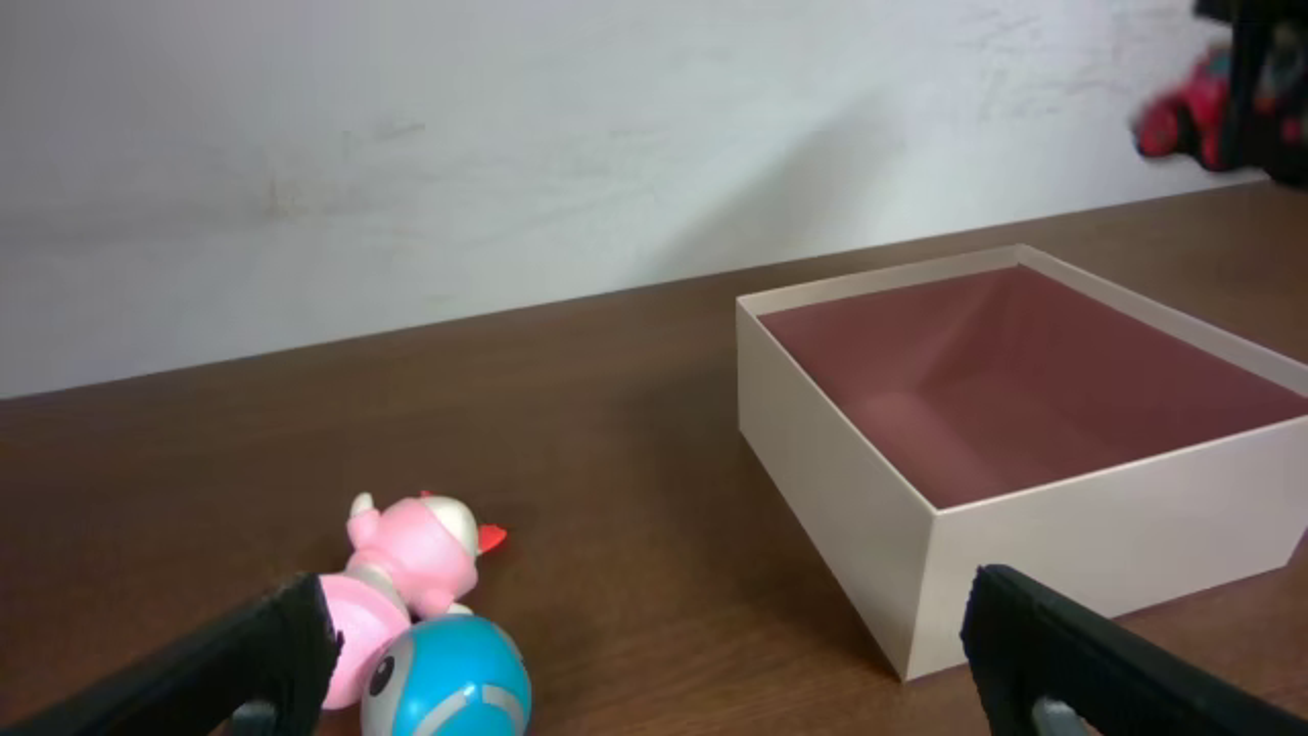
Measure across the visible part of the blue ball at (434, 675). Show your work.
Real span ≈ 5.3 cm
Edges: (372, 675), (526, 675)
Span in pixels = 526 - 372 = 154 px
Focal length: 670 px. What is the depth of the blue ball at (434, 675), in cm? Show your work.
Distance from the camera = focal length · real span / span in pixels = 670 · 5.3 / 154 = 23.1 cm
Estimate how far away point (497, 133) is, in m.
0.56
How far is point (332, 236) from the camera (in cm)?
56.1
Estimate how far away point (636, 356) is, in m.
0.53
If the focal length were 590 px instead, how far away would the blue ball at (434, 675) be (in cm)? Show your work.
Distance from the camera = focal length · real span / span in pixels = 590 · 5.3 / 154 = 20.3 cm
